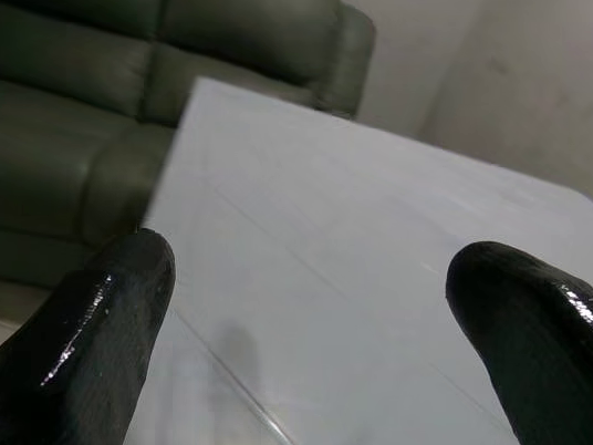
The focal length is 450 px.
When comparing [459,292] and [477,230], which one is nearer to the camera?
[459,292]

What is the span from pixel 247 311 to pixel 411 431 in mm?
101

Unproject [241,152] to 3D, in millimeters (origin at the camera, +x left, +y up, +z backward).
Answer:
(57, 75, -472)

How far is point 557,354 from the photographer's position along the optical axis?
0.228 feet

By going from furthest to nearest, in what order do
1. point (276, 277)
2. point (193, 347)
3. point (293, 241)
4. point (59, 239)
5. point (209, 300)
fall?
point (59, 239), point (293, 241), point (276, 277), point (209, 300), point (193, 347)

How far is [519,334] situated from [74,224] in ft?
3.21

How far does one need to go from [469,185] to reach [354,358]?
1.673 ft

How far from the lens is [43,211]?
2.951 feet

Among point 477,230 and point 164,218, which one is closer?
point 164,218

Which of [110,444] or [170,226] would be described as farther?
[170,226]

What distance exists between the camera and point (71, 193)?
2.909ft

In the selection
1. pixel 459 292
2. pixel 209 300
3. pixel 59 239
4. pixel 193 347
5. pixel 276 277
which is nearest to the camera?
pixel 459 292

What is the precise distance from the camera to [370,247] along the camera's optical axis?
1.238 feet

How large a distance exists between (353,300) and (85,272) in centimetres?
23.8

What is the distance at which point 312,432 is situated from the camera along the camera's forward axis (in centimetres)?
19.5

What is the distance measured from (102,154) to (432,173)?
2.211 ft

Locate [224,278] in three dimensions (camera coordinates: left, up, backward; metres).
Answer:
(0.043, -0.033, -0.269)

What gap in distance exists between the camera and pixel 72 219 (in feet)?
3.00

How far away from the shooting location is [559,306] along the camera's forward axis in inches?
2.81

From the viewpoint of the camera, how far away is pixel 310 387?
216 millimetres

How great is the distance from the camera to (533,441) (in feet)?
0.25

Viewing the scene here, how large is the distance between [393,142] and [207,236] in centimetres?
52.5

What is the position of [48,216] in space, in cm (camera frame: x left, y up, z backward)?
(51.0, 1.3, -90.5)
